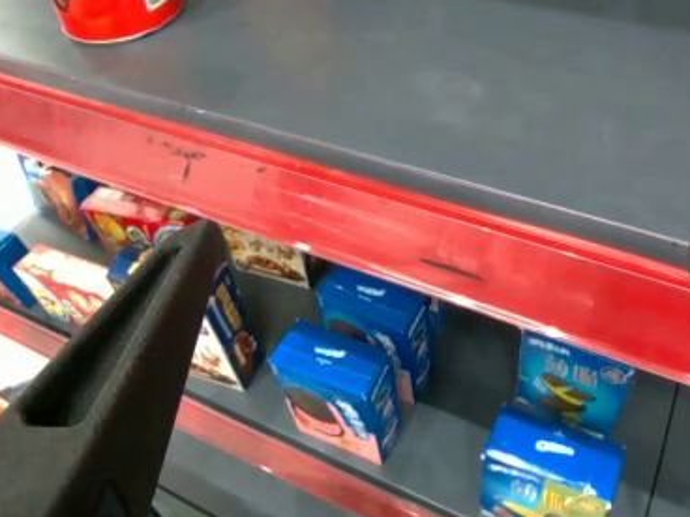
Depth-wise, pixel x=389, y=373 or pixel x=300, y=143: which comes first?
Pixel x=300, y=143 is the nearer one.
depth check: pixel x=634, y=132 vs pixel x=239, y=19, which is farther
I'd go with pixel x=239, y=19.
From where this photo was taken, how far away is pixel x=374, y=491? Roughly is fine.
59 centimeters from the camera.
